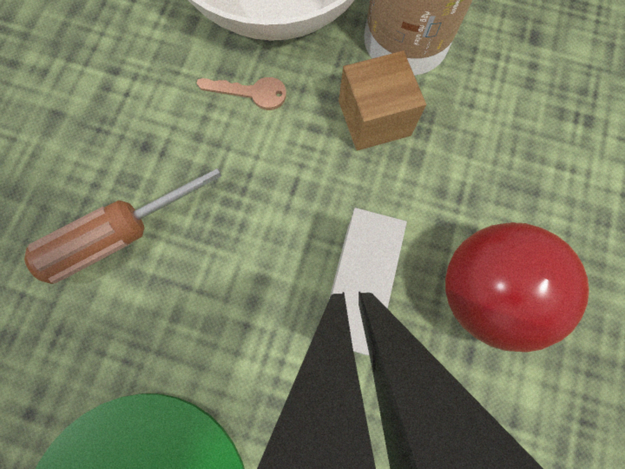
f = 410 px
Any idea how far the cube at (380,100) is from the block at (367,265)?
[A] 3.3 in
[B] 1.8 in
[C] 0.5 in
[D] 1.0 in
[A] 3.3 in
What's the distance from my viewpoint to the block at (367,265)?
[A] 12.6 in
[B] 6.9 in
[B] 6.9 in
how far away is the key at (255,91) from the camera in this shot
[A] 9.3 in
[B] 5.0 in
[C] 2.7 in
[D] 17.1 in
[A] 9.3 in
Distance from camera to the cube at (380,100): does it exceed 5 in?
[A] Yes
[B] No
[A] Yes
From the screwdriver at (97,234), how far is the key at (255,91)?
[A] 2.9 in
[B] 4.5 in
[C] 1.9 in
[B] 4.5 in
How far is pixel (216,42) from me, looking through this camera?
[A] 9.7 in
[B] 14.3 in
[A] 9.7 in
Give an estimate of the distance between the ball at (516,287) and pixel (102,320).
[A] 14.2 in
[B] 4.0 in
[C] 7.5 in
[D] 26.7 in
[C] 7.5 in
